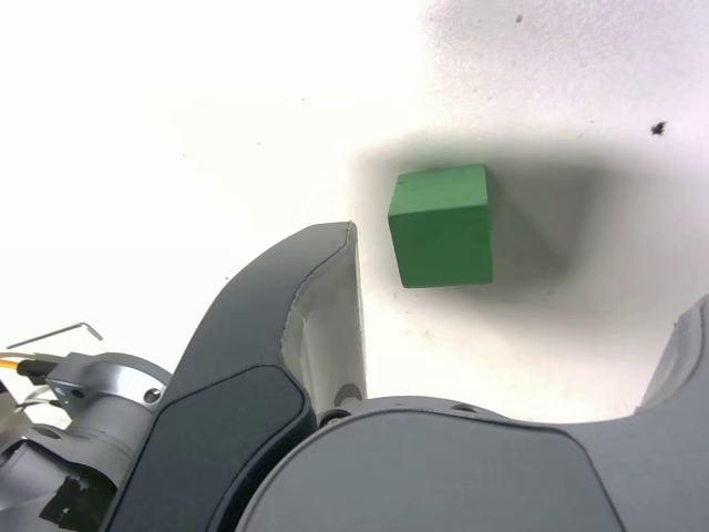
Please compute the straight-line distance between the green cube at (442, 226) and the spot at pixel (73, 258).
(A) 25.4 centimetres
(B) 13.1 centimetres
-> (A)
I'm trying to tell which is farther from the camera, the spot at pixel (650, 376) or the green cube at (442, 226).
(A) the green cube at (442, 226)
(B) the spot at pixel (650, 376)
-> (B)
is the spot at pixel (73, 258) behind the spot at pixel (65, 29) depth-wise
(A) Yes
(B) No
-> (A)
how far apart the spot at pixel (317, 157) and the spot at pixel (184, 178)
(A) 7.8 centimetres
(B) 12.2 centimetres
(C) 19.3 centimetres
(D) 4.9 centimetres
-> (A)
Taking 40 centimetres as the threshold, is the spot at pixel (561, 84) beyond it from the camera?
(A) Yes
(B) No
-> (B)
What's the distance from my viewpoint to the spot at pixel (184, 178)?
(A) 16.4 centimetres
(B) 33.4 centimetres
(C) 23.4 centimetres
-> (C)
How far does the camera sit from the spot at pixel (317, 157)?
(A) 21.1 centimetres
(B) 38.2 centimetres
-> (A)
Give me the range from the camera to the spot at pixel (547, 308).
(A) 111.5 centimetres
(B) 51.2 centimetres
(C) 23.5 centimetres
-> (C)
